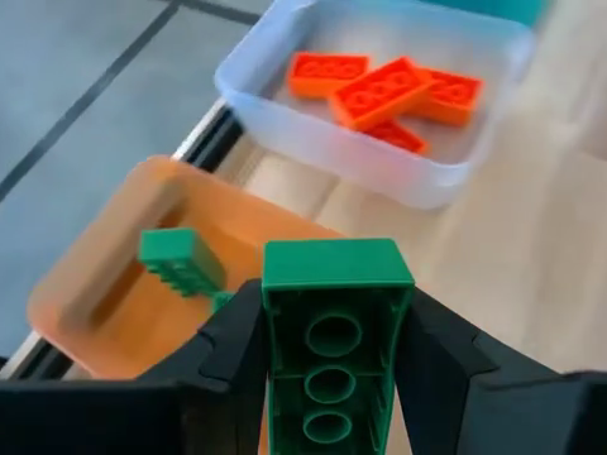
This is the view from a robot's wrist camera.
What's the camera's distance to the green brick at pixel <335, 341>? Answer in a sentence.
The camera is separated from the green brick at pixel <335, 341> by 9cm.
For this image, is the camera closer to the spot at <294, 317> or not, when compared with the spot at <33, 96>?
yes
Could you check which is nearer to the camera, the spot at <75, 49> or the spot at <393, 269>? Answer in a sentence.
Of the spot at <393, 269> and the spot at <75, 49>, the one nearer the lens is the spot at <393, 269>.
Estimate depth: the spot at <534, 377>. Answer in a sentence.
The camera depth at the spot at <534, 377> is 6cm.
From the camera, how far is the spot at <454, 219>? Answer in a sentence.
In this image, the depth of the spot at <454, 219> is roughly 28cm.
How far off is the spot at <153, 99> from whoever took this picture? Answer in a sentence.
The spot at <153, 99> sits 161cm from the camera.
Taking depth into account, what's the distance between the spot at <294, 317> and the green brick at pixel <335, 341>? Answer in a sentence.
The real-world distance between the spot at <294, 317> and the green brick at pixel <335, 341> is approximately 1cm.
